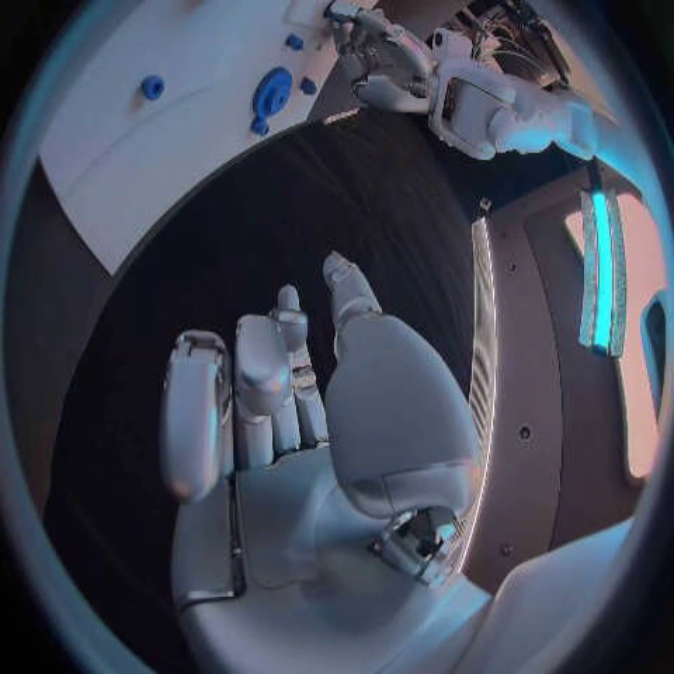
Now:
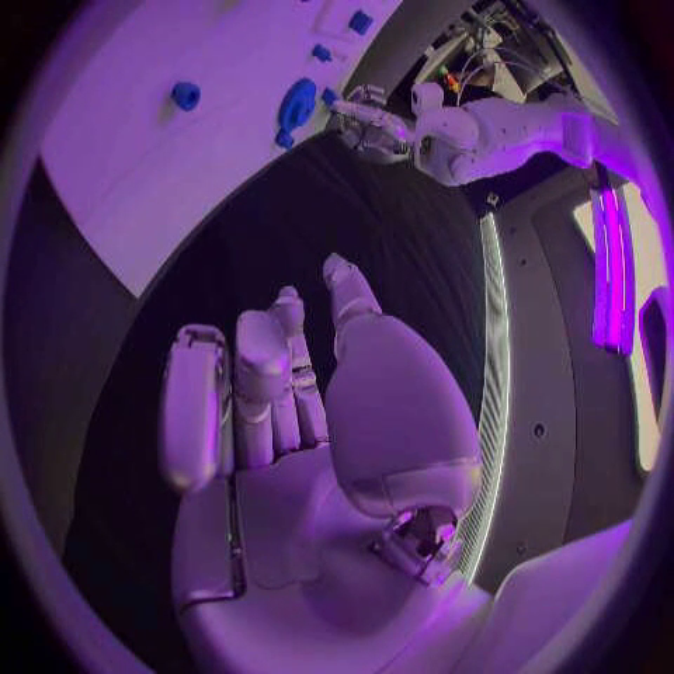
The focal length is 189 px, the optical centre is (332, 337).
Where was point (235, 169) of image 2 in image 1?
[209, 154]
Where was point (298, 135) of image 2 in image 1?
[273, 123]
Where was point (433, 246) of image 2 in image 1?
[422, 246]
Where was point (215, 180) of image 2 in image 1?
[189, 164]
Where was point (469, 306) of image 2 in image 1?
[458, 308]
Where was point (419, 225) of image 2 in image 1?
[408, 225]
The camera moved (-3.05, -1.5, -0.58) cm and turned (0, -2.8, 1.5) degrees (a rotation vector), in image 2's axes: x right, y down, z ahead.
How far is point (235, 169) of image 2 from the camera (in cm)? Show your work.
In image 1: (209, 154)
Lens distortion: too large to triangulate
Estimated depth ~ 16.9 cm
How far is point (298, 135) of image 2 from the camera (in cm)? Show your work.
In image 1: (273, 123)
Lens distortion: too large to triangulate
Estimated depth ~ 23.4 cm
